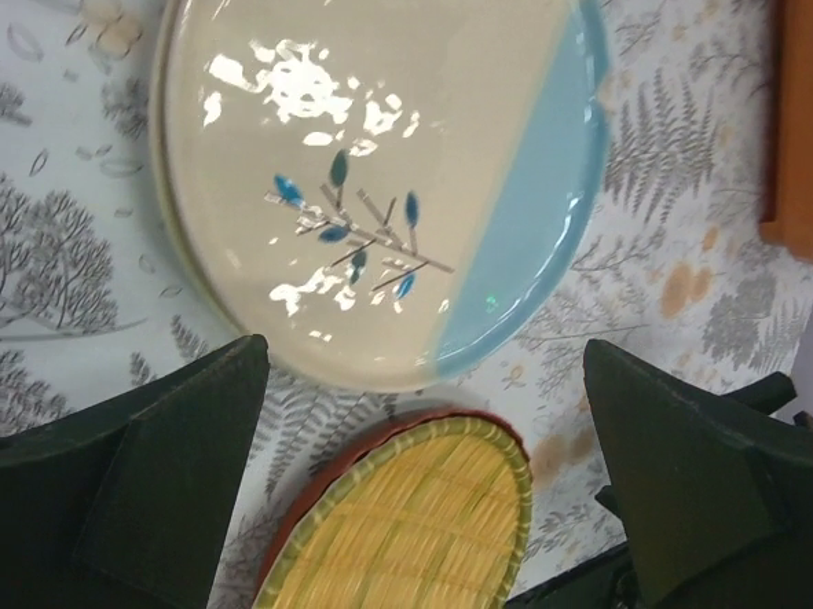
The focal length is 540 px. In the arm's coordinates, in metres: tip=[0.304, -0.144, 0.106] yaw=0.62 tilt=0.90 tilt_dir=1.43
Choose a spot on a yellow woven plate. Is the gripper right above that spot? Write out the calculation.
Yellow woven plate: pixel (420, 528)
Spot straight below the gripper: (306, 296)
Error right in the picture ≈ 0.062 m
Error up in the picture ≈ -0.142 m
Picture right, in the arm's axes = (cos(yaw), sin(yaw)) = (cos(0.62), sin(0.62)) = (0.814, 0.581)
Picture up, in the arm's axes = (-sin(yaw), cos(yaw)) = (-0.581, 0.814)
Move = error right × picture right + error up × picture up = 0.062 × (0.814, 0.581) + (-0.142) × (-0.581, 0.814) = (0.133, -0.080) m
Target = tip + move = (0.304, -0.144) + (0.133, -0.080) = (0.437, -0.224) m
Distance to move = √(0.133² + (-0.080)²) = 0.155 m
Lined up (within 0.02 m)? 0.155 ≥ 0.02, so no
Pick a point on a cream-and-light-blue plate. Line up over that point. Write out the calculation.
Cream-and-light-blue plate: pixel (380, 153)
Spot straight below the gripper: (306, 296)
Error right in the picture ≈ 0.031 m
Error up in the picture ≈ 0.050 m
Picture right, in the arm's axes = (cos(yaw), sin(yaw)) = (cos(0.62), sin(0.62)) = (0.814, 0.581)
Picture up, in the arm's axes = (-sin(yaw), cos(yaw)) = (-0.581, 0.814)
Move = error right × picture right + error up × picture up = 0.031 × (0.814, 0.581) + 0.050 × (-0.581, 0.814) = (-0.004, 0.059) m
Target = tip + move = (0.304, -0.144) + (-0.004, 0.059) = (0.300, -0.085) m
Distance to move = √((-0.004)² + 0.059²) = 0.059 m
Lined up to begin with (within 0.02 m)? 0.059 ≥ 0.02, so no
